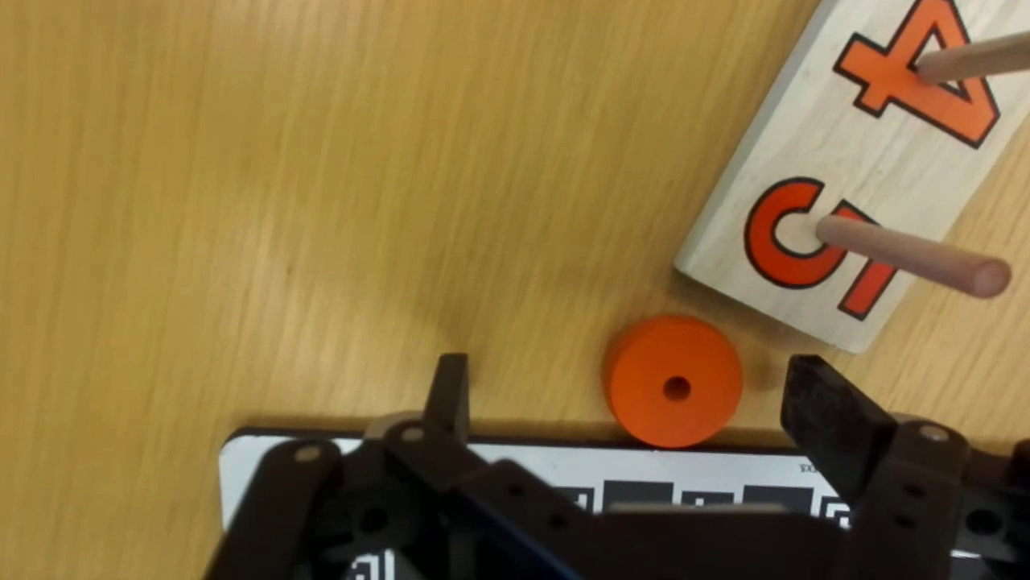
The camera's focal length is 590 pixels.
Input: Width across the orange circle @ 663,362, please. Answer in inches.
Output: About 1.5 in, judging by the image.
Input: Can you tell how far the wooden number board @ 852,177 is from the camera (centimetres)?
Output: Close to 14.0 cm.
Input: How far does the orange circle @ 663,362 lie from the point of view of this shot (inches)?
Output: 6.1 in.
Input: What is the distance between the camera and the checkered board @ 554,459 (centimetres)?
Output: Roughly 16.8 cm from the viewpoint.
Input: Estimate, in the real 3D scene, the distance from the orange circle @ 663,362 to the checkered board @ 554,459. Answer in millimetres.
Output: Best guess: 42 mm.
